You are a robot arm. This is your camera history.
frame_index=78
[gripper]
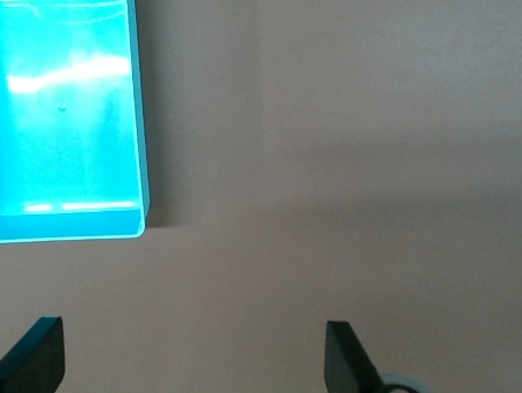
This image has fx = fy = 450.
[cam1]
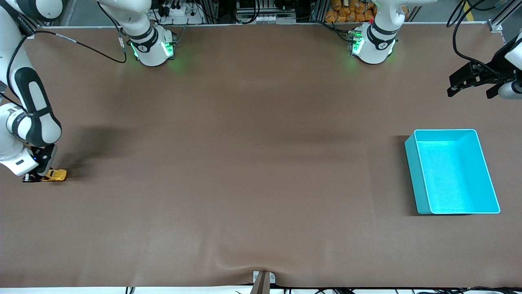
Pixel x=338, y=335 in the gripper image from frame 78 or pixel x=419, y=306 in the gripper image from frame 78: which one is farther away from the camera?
Pixel x=419, y=306 in the gripper image from frame 78.
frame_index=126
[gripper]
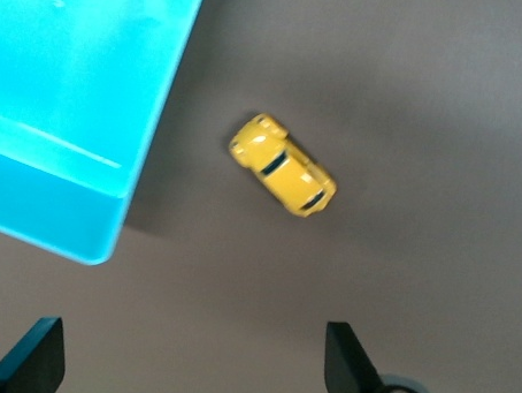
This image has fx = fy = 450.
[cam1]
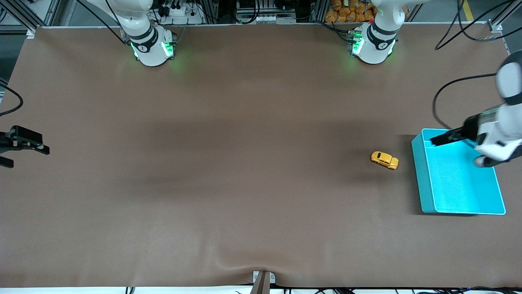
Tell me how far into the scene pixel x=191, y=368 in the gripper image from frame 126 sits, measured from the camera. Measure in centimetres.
50.9 cm.
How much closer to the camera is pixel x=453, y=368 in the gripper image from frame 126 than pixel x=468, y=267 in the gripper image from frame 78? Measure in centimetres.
16.8 cm.
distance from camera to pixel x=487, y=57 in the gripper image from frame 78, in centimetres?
62.7 cm.
